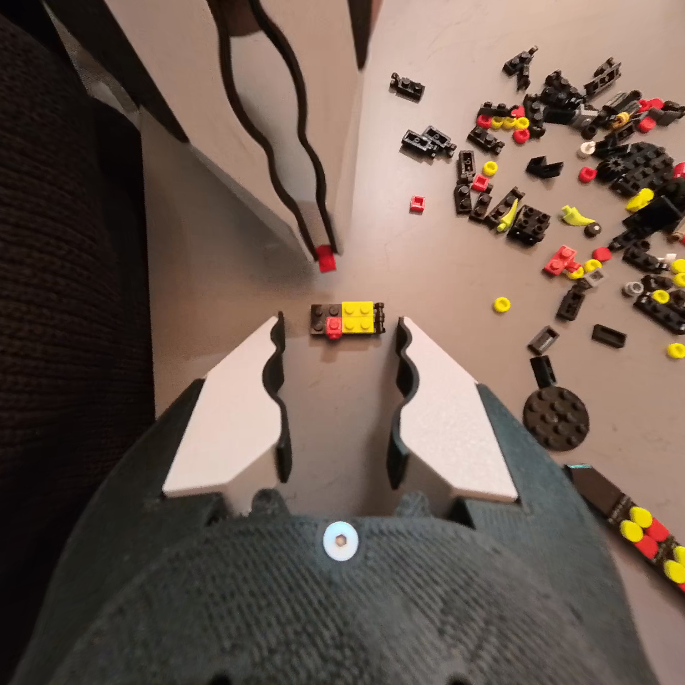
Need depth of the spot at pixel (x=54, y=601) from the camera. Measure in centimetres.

approx. 4.6cm

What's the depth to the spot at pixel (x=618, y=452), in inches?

approx. 5.8in

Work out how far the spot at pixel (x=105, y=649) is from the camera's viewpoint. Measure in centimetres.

approx. 3.9cm

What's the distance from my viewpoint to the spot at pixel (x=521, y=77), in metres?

approx. 0.183m

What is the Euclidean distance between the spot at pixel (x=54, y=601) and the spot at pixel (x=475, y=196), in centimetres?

approx. 21.9cm

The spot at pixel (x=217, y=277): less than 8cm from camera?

no

